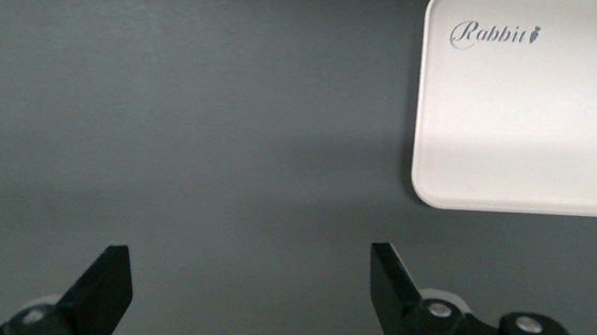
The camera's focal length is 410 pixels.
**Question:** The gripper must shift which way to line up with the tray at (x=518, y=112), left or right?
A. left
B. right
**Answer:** B. right

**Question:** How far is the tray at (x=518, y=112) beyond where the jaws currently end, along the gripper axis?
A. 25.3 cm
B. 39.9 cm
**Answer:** A. 25.3 cm

